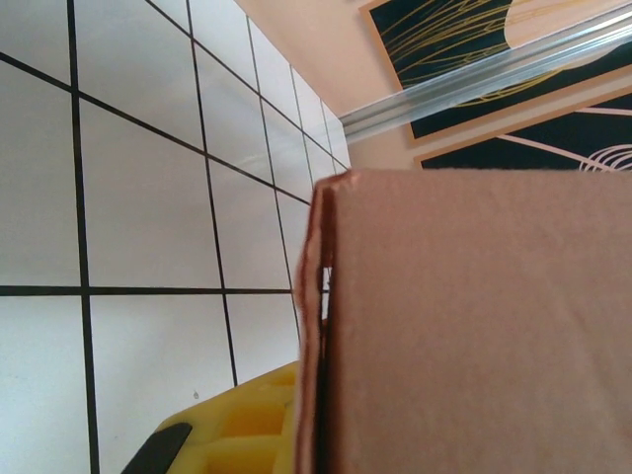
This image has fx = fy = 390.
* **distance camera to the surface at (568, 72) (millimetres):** 614
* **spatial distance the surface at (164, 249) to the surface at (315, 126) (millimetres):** 367
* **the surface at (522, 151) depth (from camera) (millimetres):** 628
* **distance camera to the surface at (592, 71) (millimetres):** 602
